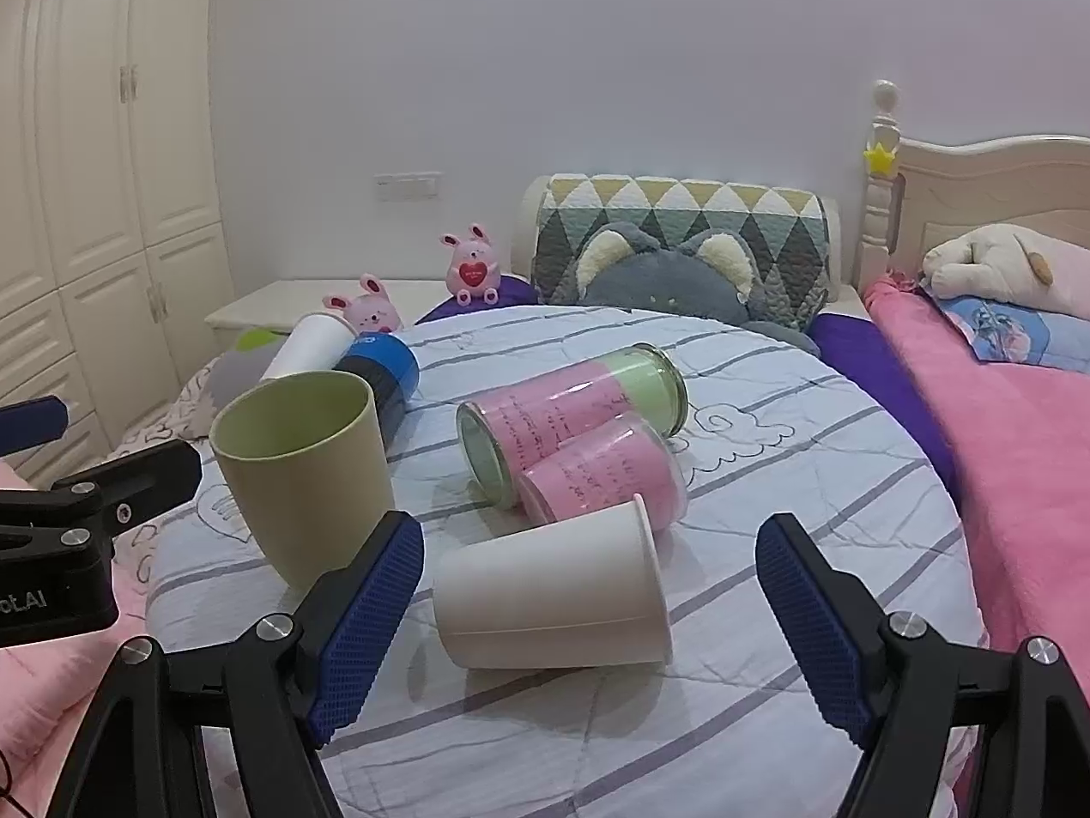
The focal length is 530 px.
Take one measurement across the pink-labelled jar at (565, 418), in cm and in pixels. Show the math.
Real size ≈ 14.0 cm
Endpoints: (469, 462), (676, 369)
Apparent size = sqrt((676 - 469)^2 + (462 - 369)^2) = 227 px
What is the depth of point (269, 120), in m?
1.441
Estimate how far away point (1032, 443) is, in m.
0.564
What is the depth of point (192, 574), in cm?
22.9
